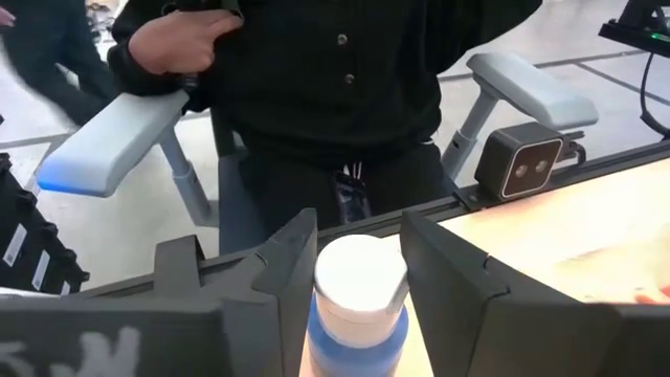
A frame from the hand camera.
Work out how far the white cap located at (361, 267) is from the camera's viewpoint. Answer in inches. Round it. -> 4 in
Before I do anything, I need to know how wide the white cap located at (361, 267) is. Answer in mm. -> 25 mm
